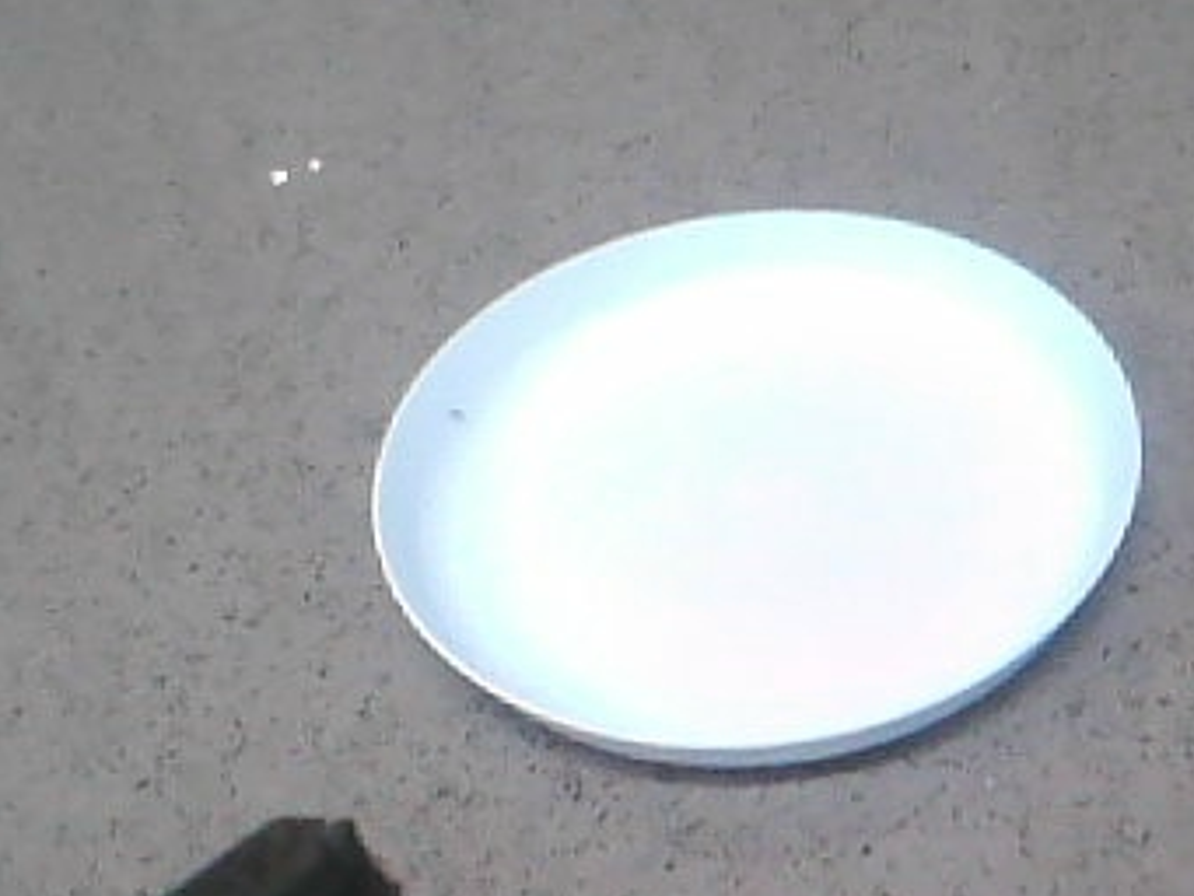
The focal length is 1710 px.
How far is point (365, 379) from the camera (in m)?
0.47
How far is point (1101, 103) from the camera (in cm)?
53.7
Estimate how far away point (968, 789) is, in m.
0.36
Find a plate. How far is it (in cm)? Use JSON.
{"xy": [754, 484], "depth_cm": 43.2}
